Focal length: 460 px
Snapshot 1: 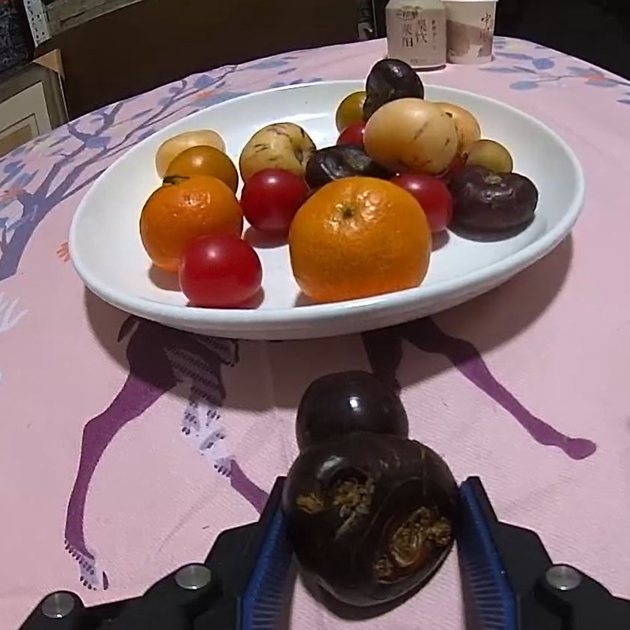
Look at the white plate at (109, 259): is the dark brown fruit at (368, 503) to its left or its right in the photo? right
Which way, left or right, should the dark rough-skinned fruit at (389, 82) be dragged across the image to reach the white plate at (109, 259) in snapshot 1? left
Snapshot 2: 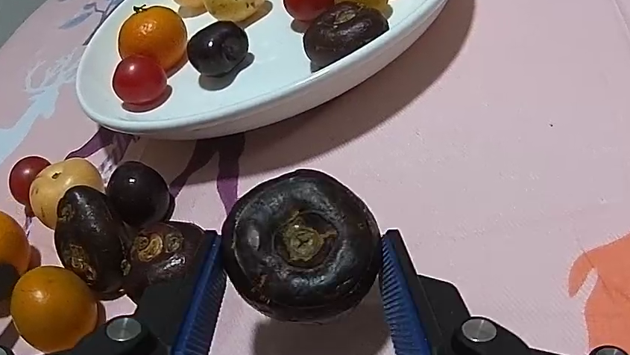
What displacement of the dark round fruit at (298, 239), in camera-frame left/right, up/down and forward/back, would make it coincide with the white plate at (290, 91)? left: 0.2 inches; up: 1.7 inches; forward: 2.5 inches
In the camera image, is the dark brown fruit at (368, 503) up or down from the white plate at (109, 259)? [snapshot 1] down
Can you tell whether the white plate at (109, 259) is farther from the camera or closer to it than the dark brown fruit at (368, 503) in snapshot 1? farther
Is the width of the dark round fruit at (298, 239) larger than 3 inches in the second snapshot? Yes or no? no
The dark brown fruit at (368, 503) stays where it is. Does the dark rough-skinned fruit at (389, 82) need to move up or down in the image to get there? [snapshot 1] down
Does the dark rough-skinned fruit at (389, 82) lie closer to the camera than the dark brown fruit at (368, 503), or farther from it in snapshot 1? farther
